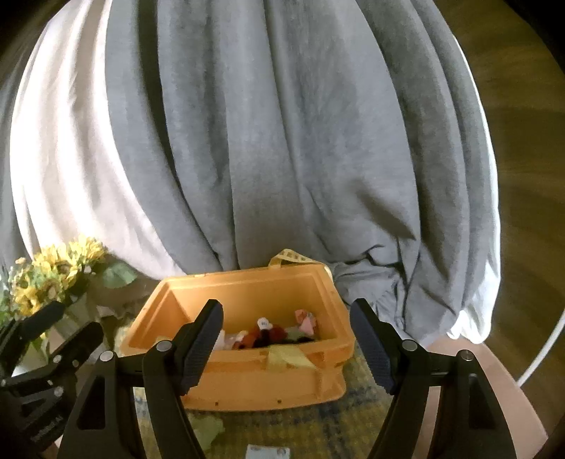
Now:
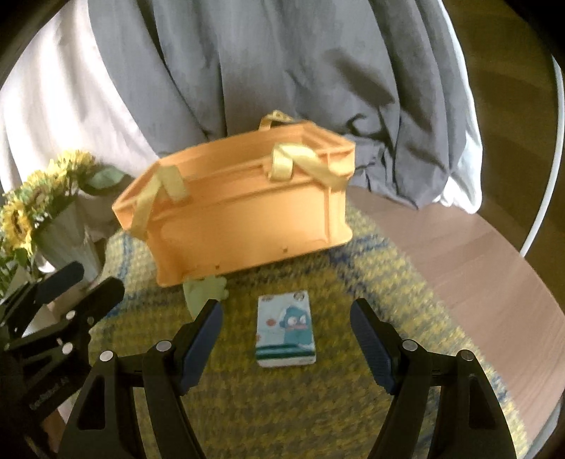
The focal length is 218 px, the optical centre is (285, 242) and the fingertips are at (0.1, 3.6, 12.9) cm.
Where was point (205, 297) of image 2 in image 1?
[203, 430]
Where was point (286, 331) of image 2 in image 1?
out of view
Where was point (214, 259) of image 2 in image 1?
[214, 397]
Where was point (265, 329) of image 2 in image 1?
out of view
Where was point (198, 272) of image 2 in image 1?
[199, 404]
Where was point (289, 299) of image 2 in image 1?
[273, 453]
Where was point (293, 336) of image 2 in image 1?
out of view
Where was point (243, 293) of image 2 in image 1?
[237, 430]
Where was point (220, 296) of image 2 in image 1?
[217, 430]
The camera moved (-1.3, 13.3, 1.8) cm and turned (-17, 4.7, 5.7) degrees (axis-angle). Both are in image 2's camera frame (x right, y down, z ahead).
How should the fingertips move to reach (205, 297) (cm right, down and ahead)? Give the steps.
Match in image 1: (203, 430)
Lens distortion: too large to triangulate
Estimated depth ≈ 21.1 cm
Right of the camera ≈ -8.4 cm
Down from the camera ≈ 5.7 cm
Offset = (right, down, depth) - fingertips = (-8.4, 5.7, 21.1) - (0.1, 3.6, 12.9) = (-8.5, 2.1, 8.2) cm
Would the fingertips close on that exact spot? no
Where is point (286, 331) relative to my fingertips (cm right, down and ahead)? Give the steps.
Match in image 1: out of view, so can't triangulate
Estimated depth ≈ 18.3 cm
Right of the camera ≈ 0.0 cm
Down from the camera ≈ 7.9 cm
Offset = (right, down, depth) - fingertips = (0.0, 7.9, 18.3) - (0.1, 3.6, 12.9) = (-0.1, 4.3, 5.4) cm
Would the fingertips close on that exact spot? no
